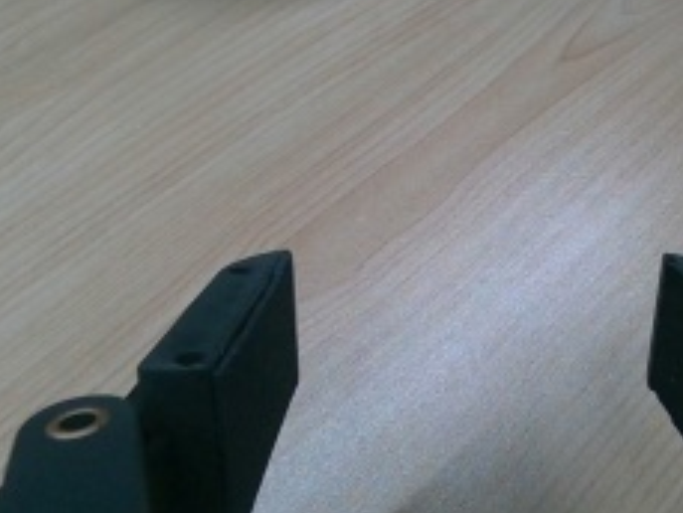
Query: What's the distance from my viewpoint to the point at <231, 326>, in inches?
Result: Roughly 3.1 in
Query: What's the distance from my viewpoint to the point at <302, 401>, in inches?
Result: Roughly 5.6 in
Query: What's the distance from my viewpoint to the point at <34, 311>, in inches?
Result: Roughly 6.9 in
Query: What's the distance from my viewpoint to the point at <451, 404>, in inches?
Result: Roughly 5.3 in
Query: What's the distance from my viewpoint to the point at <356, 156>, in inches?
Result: Roughly 7.4 in
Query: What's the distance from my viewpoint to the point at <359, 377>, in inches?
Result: Roughly 5.6 in
